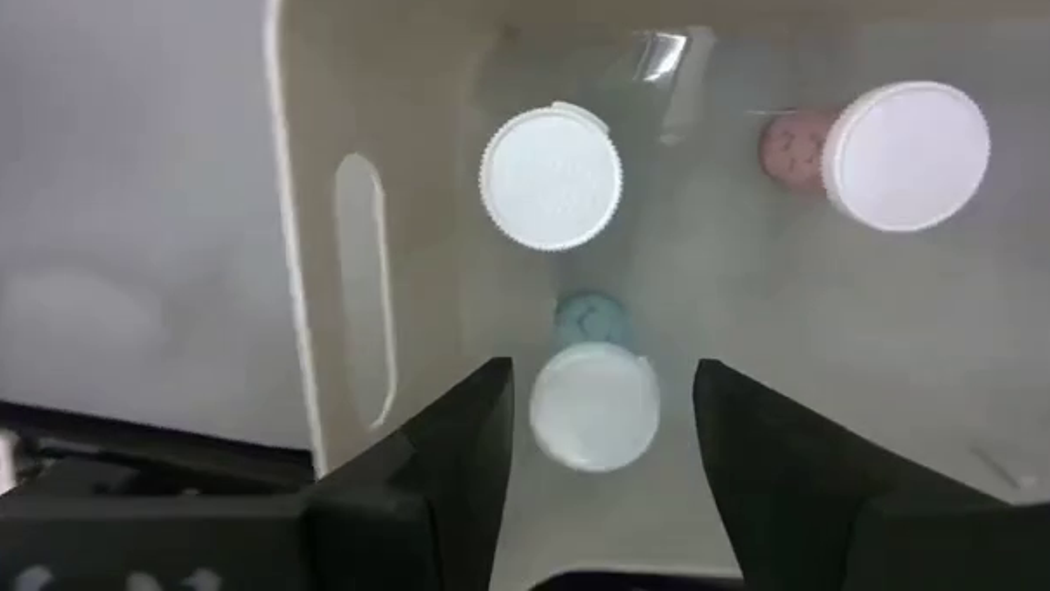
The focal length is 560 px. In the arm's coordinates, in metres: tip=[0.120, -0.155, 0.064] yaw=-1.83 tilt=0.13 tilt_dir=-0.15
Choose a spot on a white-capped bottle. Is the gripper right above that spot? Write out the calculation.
White-capped bottle: at (593, 406)
Where the gripper would land: (600, 354)
Offset right in the image ≈ -0.002 m
Offset up in the image ≈ -0.012 m
Image right, in the arm's axes = (cos(yaw), sin(yaw)) = (cos(-1.83), sin(-1.83)) = (-0.256, -0.967)
Image up, in the arm's axes = (-sin(yaw), cos(yaw)) = (0.967, -0.256)
Move = offset right * image right + offset up * image up = -0.002 * (-0.256, -0.967) + (-0.012) * (0.967, -0.256) = (-0.011, 0.005) m
Target = tip + move = (0.120, -0.155) + (-0.011, 0.005) = (0.109, -0.150) m
Length of the move = sqrt((-0.011)^2 + 0.005^2) = 0.012 m
Lined up (within 0.02 m)? 0.012 < 0.02, so yes
